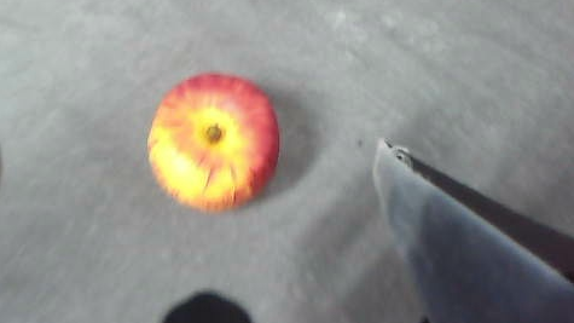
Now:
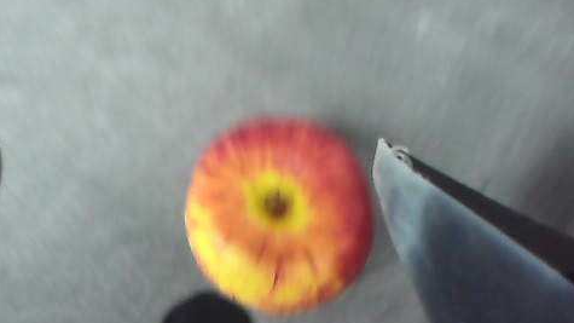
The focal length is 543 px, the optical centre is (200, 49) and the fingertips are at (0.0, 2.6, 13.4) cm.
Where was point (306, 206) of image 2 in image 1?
[234, 135]
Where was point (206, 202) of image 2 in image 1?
[165, 126]
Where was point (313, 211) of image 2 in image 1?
[239, 139]
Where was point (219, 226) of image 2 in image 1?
[173, 144]
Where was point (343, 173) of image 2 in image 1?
[264, 115]
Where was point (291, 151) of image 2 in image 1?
[230, 98]
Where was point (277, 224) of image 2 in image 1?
[213, 146]
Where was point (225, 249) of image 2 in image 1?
[175, 159]
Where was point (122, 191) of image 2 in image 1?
[96, 121]
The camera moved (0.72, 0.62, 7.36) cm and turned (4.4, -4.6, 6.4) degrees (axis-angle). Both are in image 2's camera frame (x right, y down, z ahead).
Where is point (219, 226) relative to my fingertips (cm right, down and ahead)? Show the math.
Same point in image 1: (173, 144)
Lens distortion: small
Without the rotation = (173, 144) rotated by (-4.4, 4.6, -6.4) degrees = (230, 188)
Shift in y = 188 − 226 = -38 px
Pixels from centre = 188 − 49 = 139 px
Depth = (focal length × move down − pixels from centre × move ahead) ÷ shift = (543 × 0.62 − 139 × 7.36) ÷ (-38) = (336.66 − 1023.04) ÷ (-38) = -686.38 ÷ (-38) = 18.1 cm
Right of the camera = (x − centre x) × depth ÷ focal length = (219 − 200) × 18.1 ÷ 543 = 0.6 cm
Down from the camera = (y − centre y) × depth ÷ focal length = (226 − 49) × 18.1 ÷ 543 = 5.9 cm
Offset = (right, down, depth) − fingertips = (0.6, 5.9, 18.1) − (0.0, 2.6, 13.4) = (0.6, 3.3, 4.7) cm
Between the fingers? no
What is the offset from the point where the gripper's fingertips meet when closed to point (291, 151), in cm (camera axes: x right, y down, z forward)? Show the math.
Same point in image 1: (230, 98)
Lens distortion: small
Without the rotation = (230, 98) rotated by (-4.4, 4.6, -6.4) degrees = (282, 135)
Shift in y = 135 − 151 = -16 px
Pixels from centre = 135 − 49 = 86 px
Depth = (focal length × move down − pixels from centre × move ahead) ÷ shift = (543 × 0.62 − 86 × 7.36) ÷ (-16) = (336.66 − 632.96) ÷ (-16) = -296.3 ÷ (-16) = 18.5 cm
Right of the camera = (x − centre x) × depth ÷ focal length = (291 − 200) × 18.5 ÷ 543 = 3.1 cm
Down from the camera = (y − centre y) × depth ÷ focal length = (151 − 49) × 18.5 ÷ 543 = 3.5 cm
Offset = (right, down, depth) − fingertips = (3.1, 3.5, 18.5) − (0.0, 2.6, 13.4) = (3.1, 0.9, 5.1) cm
Between the fingers? no
